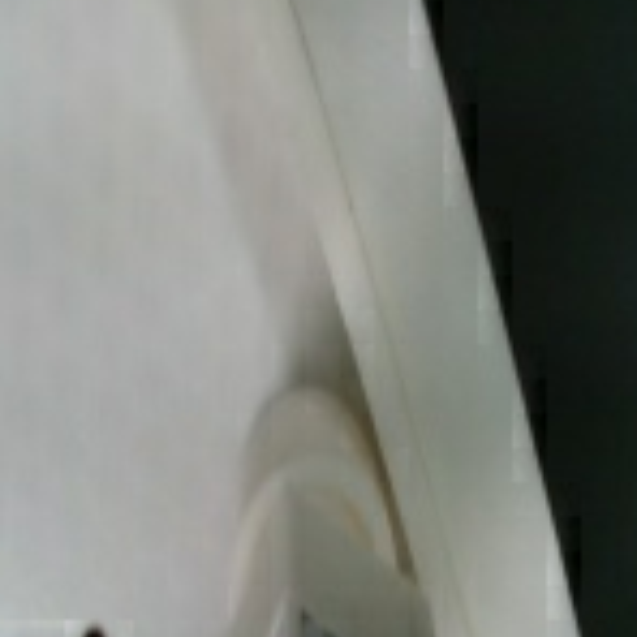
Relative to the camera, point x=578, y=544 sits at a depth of 16.8 cm.
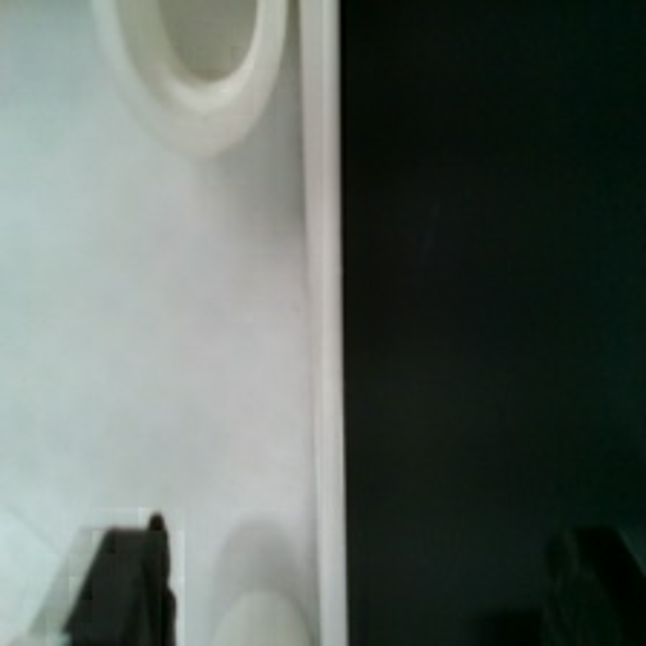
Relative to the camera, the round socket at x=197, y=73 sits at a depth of 10.4 cm.
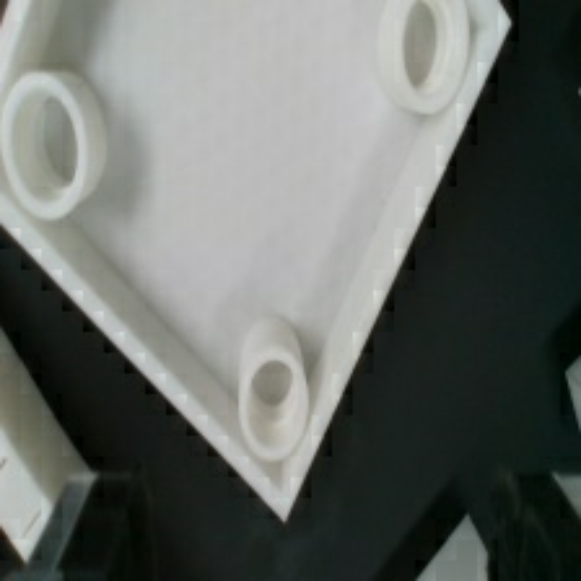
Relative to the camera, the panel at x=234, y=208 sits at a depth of 20.1 cm.
